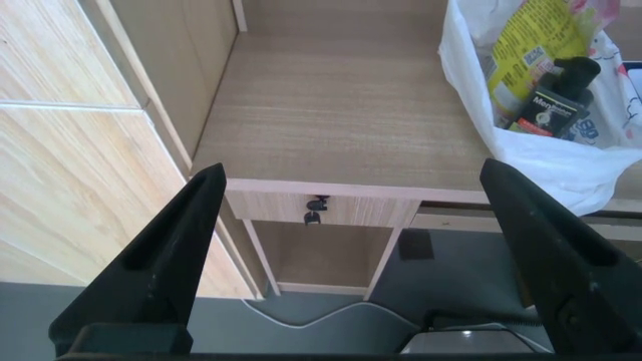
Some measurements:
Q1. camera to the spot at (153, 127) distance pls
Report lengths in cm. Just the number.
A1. 35.7

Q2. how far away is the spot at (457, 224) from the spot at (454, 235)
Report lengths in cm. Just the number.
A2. 68.3

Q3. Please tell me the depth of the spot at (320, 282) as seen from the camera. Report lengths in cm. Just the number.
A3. 94.4

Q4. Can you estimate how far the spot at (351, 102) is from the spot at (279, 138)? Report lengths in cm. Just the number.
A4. 12.9

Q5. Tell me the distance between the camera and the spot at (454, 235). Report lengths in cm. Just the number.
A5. 115.8

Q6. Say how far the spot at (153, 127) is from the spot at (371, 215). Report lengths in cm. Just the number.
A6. 32.4

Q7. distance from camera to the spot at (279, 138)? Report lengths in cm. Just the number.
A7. 45.8

